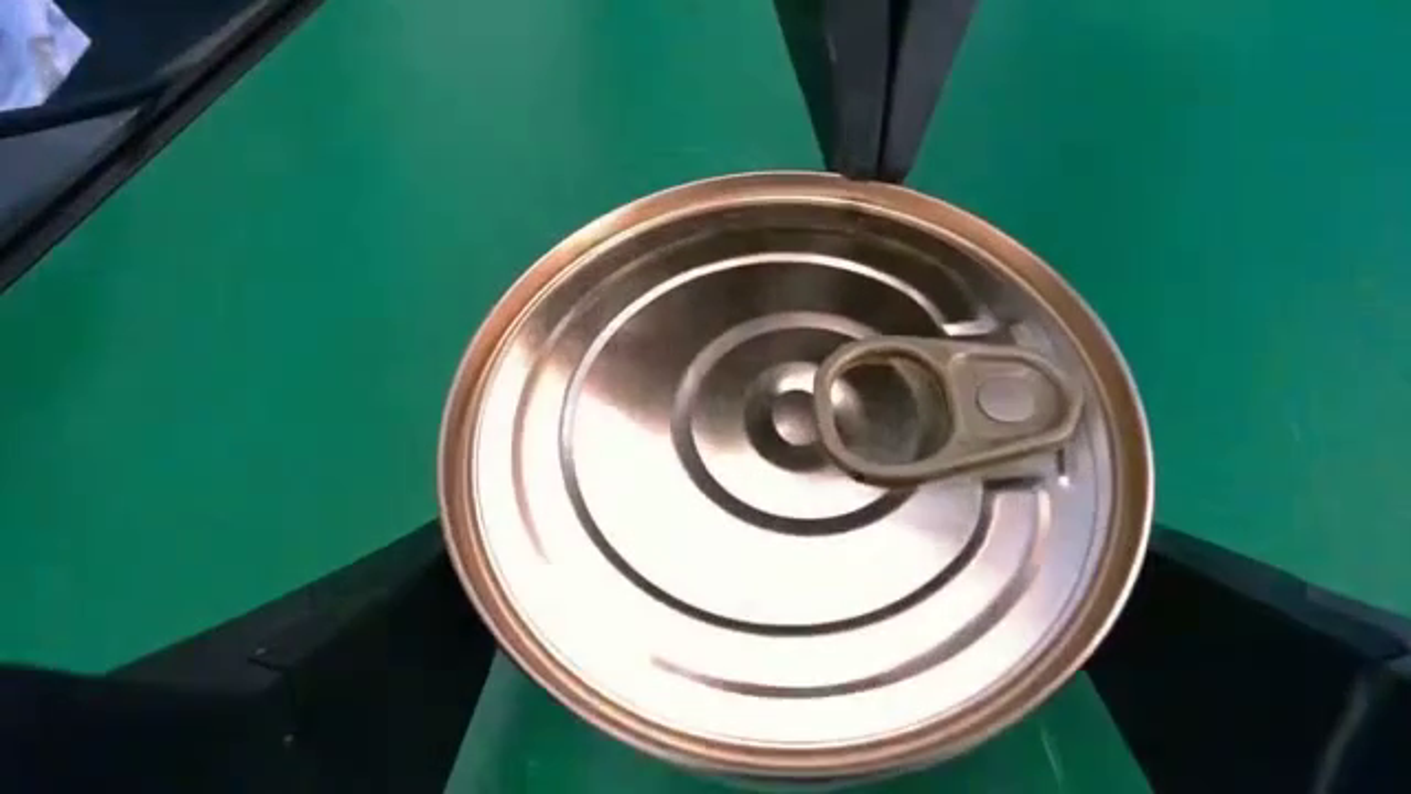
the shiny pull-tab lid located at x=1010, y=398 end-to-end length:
1.2 inches.
